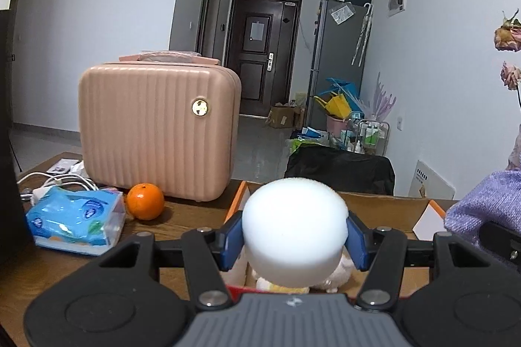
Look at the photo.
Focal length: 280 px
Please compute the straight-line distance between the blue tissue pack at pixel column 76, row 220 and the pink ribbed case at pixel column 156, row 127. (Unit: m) About 0.199 m.
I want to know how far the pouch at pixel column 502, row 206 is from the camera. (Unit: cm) About 13.8 cm.
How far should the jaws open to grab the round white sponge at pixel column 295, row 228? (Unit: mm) About 50 mm.
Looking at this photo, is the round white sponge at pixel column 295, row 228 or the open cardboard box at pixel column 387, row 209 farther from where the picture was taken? The open cardboard box.
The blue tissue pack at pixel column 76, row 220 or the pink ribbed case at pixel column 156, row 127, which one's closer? The blue tissue pack.
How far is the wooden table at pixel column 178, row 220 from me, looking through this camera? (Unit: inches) About 16.1 in.
